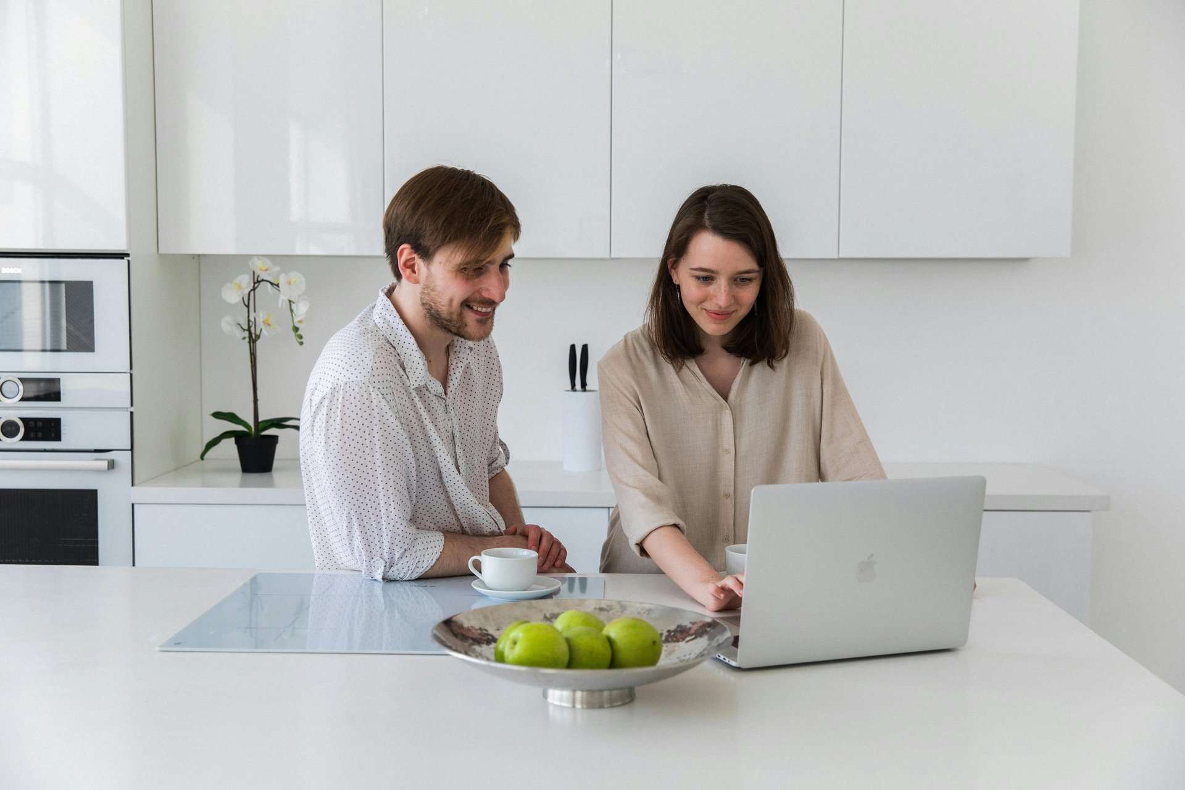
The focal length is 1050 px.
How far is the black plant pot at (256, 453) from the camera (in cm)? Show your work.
Endpoints: (234, 441), (278, 441)
True size ≈ 11.8 cm
Apparent size = 278 - 234 = 44 px
Depth = focal length × true size / apparent size = 1050 × 11.8 / 44 = 281.6 cm
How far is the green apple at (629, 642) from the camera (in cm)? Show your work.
Endpoints: (603, 634), (659, 634)
True size ≈ 5.8 cm
Apparent size = 659 - 603 = 56 px
Depth = focal length × true size / apparent size = 1050 × 5.8 / 56 = 108.8 cm
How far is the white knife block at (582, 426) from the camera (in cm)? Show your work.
Endpoints: (581, 390), (582, 471)
True size ≈ 22.3 cm
Apparent size = √((582 - 581)² + (471 - 390)²) = 81 px
Depth = focal length × true size / apparent size = 1050 × 22.3 / 81 = 289.1 cm
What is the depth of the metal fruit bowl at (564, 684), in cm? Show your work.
Endpoints: (434, 637), (732, 637)
True size ≈ 33.1 cm
Apparent size = 732 - 434 = 298 px
Depth = focal length × true size / apparent size = 1050 × 33.1 / 298 = 116.6 cm
